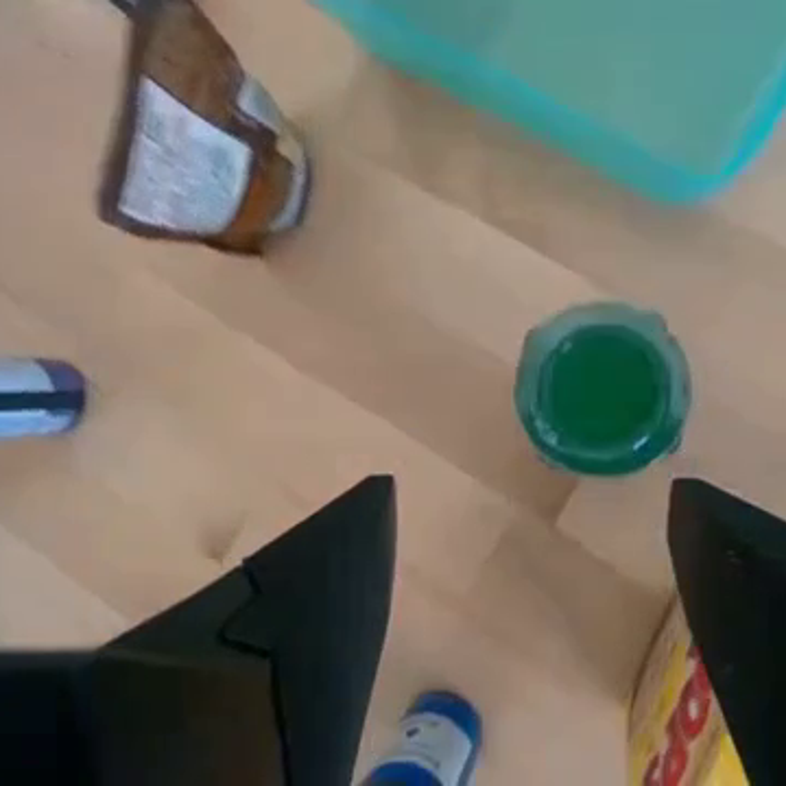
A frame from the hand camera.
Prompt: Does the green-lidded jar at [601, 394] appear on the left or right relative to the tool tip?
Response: right

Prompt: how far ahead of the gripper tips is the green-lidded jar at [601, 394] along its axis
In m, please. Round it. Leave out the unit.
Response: 0.07

